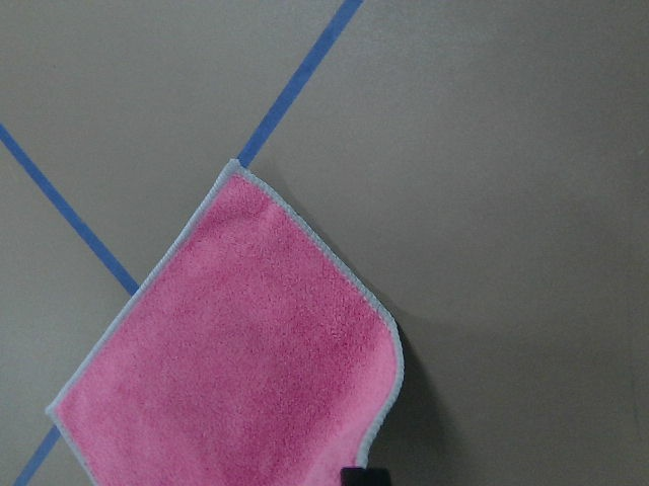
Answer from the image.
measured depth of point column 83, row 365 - 337 mm.
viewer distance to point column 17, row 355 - 371 mm.
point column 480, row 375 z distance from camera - 236 mm.
